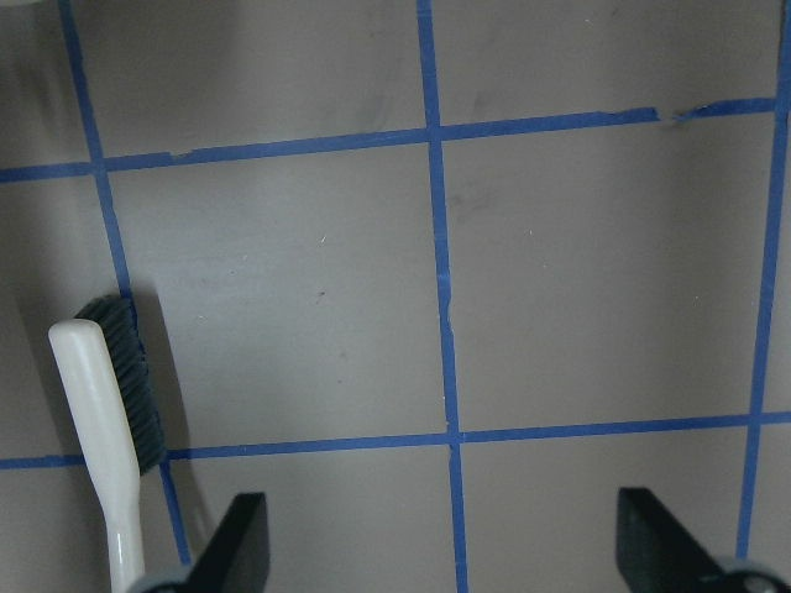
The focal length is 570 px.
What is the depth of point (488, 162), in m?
0.408
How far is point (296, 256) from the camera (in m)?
0.432
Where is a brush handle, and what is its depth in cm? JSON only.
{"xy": [78, 342], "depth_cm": 39.4}
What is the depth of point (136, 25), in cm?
39.0
